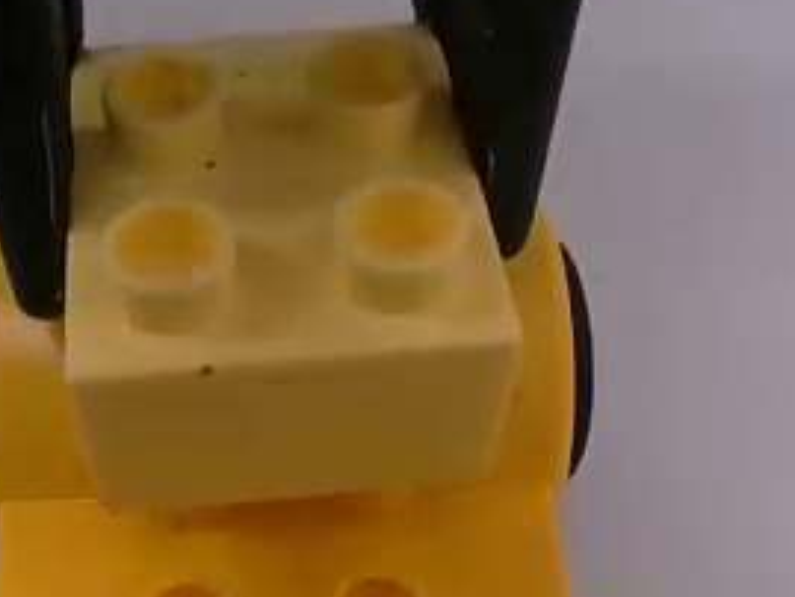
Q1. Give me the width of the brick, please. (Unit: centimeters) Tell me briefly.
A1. I'd estimate 3.2 centimeters.

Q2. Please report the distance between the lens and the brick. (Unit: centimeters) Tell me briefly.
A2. 8.4 centimeters, roughly.

